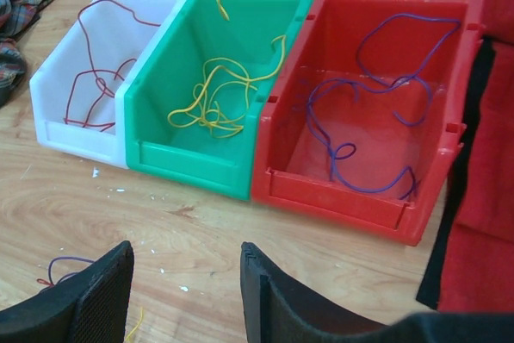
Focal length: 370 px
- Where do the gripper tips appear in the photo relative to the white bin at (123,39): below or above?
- below
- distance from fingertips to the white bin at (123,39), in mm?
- 370 millimeters
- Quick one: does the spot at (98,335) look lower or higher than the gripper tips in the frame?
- lower
